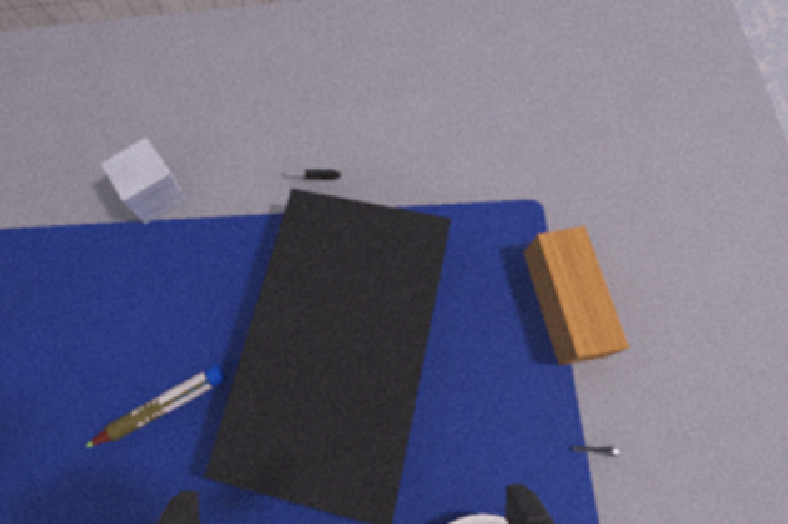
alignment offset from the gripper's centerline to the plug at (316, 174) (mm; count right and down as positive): -25, -125
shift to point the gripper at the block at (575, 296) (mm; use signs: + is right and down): +162, -36
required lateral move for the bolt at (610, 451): right
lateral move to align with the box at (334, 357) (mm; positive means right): -8
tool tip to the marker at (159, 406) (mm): 245
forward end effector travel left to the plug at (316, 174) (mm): 289
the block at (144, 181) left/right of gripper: left
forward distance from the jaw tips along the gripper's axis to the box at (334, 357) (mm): 186
